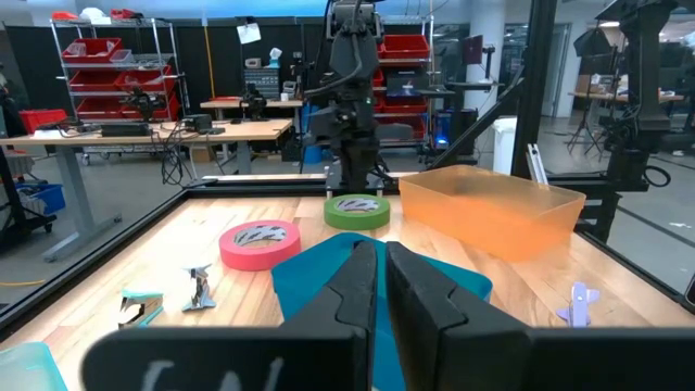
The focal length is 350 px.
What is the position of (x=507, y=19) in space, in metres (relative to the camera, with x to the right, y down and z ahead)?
(1.595, -1.827, 3.535)

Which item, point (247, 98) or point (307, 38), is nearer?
point (247, 98)

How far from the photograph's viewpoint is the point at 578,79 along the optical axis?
13.921ft

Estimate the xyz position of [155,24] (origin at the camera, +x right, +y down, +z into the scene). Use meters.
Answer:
(-2.284, -2.051, 4.087)

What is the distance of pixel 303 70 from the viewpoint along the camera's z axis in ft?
13.73

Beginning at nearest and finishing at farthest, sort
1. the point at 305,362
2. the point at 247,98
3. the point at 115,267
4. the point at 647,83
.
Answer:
1. the point at 305,362
2. the point at 115,267
3. the point at 647,83
4. the point at 247,98

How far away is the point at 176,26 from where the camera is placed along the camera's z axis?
4150 mm

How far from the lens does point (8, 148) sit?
83.72 inches

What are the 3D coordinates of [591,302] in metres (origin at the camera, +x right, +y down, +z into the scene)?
(0.274, 0.118, 0.396)

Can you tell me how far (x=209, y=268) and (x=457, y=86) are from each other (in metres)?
3.46

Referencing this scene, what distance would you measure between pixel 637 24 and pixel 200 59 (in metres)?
4.55

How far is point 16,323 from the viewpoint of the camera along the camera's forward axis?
370mm

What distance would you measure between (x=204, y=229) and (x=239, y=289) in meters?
0.21

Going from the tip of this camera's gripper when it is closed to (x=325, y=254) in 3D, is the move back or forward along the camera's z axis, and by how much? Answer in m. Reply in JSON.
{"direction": "forward", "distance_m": 0.291}

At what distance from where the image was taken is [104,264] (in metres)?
0.50

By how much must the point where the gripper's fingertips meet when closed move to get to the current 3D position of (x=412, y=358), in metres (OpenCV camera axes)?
(0.003, 0.016, -0.033)

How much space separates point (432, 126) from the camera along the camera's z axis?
13.278 ft

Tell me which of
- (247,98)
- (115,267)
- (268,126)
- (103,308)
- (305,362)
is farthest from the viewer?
(247,98)

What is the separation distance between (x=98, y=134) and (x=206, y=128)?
63.9 centimetres

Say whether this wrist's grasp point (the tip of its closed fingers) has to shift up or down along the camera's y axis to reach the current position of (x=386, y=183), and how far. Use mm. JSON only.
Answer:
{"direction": "up", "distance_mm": 55}

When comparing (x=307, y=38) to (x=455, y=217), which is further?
(x=307, y=38)

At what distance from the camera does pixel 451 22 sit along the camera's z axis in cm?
375.1

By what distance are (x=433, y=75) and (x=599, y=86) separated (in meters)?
1.93

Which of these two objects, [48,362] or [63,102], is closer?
[48,362]

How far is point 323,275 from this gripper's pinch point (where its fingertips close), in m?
0.29

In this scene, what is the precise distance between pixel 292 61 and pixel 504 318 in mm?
4651

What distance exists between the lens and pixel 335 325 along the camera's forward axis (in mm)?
59
